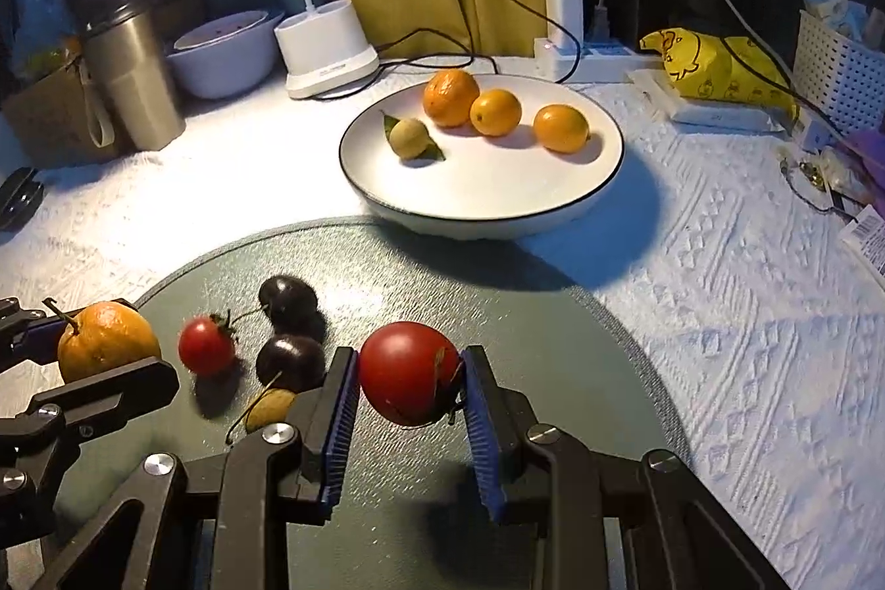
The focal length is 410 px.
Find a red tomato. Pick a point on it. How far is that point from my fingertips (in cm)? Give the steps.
Where the fingertips would meet: pixel (413, 362), depth ≈ 12.9 cm
Red tomato: pixel (408, 366), depth ≈ 10.5 cm
Forward = object depth - fingertip depth = 10.5 - 12.9 = -2.4 cm
Right of the fingertips ≈ -0.2 cm
Down from the fingertips ≈ -0.6 cm
Distance = √(forward² + right² + down²) = √((-2.4)² + (-0.2)² + (-0.6)²) = 2.5 cm
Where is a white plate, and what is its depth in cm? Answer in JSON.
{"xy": [506, 187], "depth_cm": 23.2}
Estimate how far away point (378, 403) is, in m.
0.109
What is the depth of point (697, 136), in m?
0.254
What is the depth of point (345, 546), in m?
0.114
